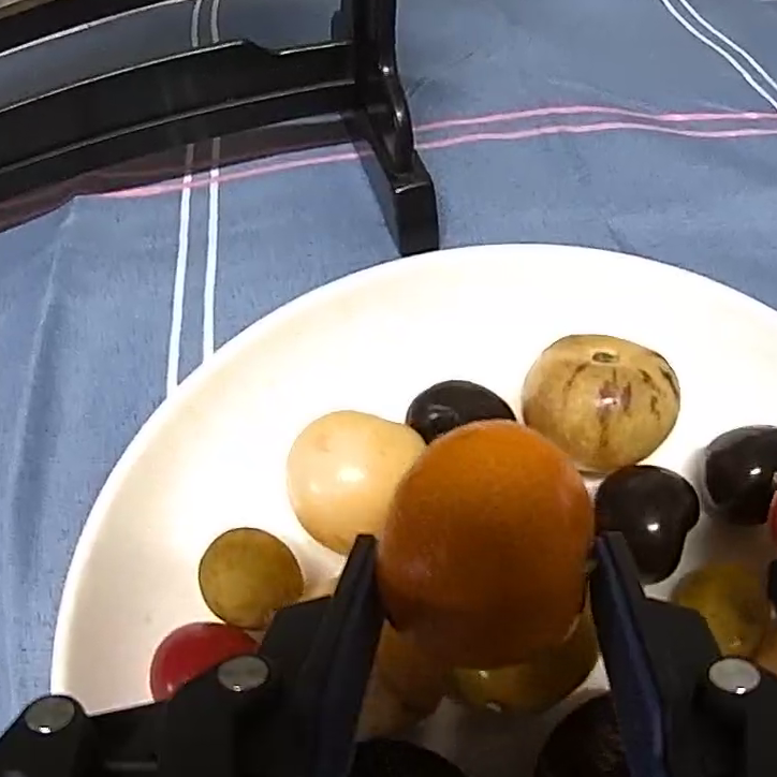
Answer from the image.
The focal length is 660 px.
Measure the width of the orange at (487, 531) from the image. 0.034m
So how far away from us is the yellow-green fruit at (249, 574) in this picture? 0.144m
Next: the orange at (487, 531) or the white plate at (363, 342), which is closer to the camera? the orange
How long would a straight line from the yellow-green fruit at (249, 574) to the orange at (487, 531) be? 0.075m
